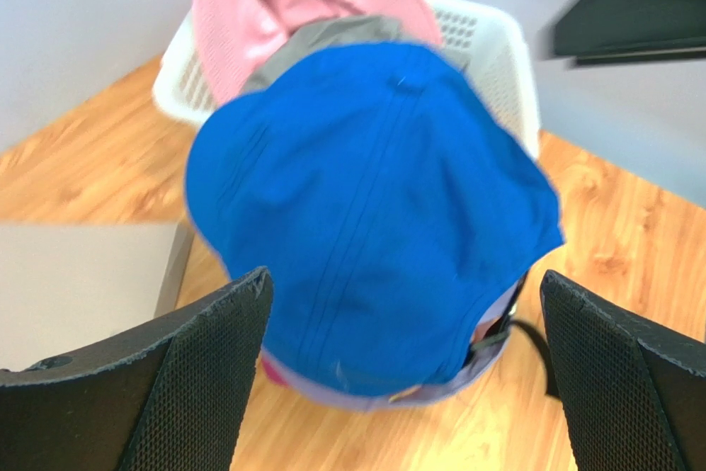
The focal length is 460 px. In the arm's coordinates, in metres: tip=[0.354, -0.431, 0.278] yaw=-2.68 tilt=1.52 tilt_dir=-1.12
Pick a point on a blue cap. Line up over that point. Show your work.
Blue cap: pixel (373, 209)
Spot straight below the gripper: (379, 368)
Gap right in the picture ~ -0.009 m
Gap up in the picture ~ 0.058 m
Picture right, in the arm's axes = (cos(yaw), sin(yaw)) = (cos(-2.68), sin(-2.68)) = (-0.895, -0.445)
Picture up, in the arm's axes = (-sin(yaw), cos(yaw)) = (0.445, -0.895)
Move = gap right * picture right + gap up * picture up = -0.009 * (-0.895, -0.445) + 0.058 * (0.445, -0.895) = (0.034, -0.048) m
New position = tip + move = (0.354, -0.431) + (0.034, -0.048) = (0.388, -0.479) m
Length of the move = sqrt(0.034**2 + (-0.048)**2) = 0.059 m
Lined up before moving (within 0.02 m)? 0.059 >= 0.02, so no
